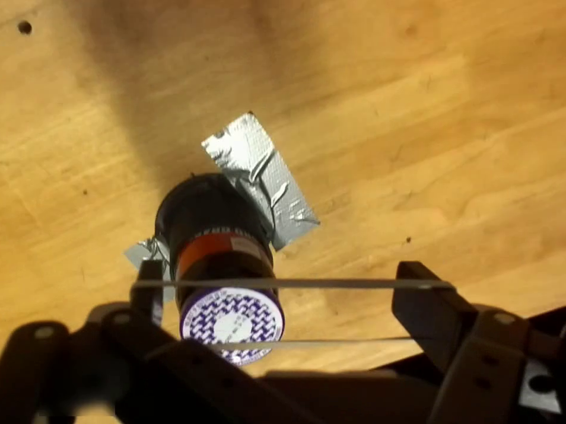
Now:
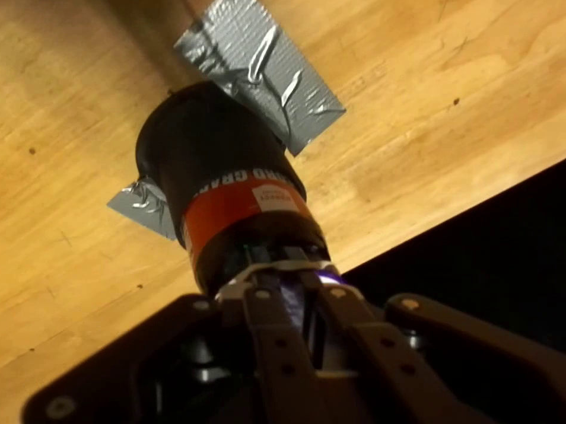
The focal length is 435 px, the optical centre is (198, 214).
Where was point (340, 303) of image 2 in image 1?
on the gripper
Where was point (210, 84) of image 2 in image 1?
[221, 175]
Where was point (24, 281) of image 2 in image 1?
[36, 305]
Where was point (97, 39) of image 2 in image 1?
[153, 126]
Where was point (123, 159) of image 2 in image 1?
[146, 216]
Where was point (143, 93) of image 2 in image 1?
[174, 171]
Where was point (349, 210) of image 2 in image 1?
[319, 318]
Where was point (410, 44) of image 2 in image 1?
[369, 184]
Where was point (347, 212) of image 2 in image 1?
[317, 319]
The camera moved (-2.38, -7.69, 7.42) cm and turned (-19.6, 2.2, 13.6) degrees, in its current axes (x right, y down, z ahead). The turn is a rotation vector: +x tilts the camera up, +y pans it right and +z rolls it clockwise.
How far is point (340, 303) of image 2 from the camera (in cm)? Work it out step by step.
In image 1: it moves with the camera, so can't triangulate
Depth ≈ 12.3 cm
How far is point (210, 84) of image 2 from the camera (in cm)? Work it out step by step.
In image 1: (221, 175)
Lens distortion: small
Without the rotation = (221, 175) rotated by (19.6, -2.2, -13.6) degrees = (176, 12)
Shift in y = 12 - 84 = -72 px
Pixels from centre = 12 - 214 = -202 px
Depth = (focal length * move down - pixels from centre * move ahead) / shift = (435 * (-7.69) - (-202) * 7.42) / (-72) = (-3345.15 - (-1498.84)) / (-72) = -1846.31 / (-72) = 25.6 cm
